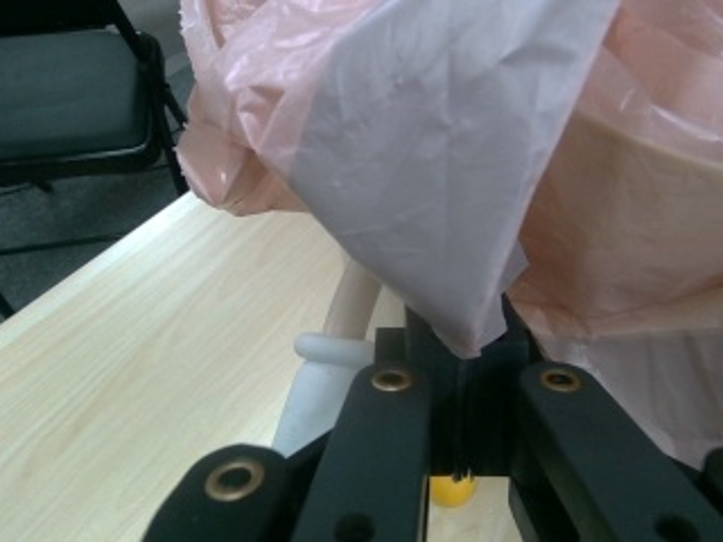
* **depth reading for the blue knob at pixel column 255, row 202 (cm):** blue knob not visible
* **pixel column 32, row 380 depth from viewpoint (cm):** 36.1
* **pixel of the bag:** column 453, row 204
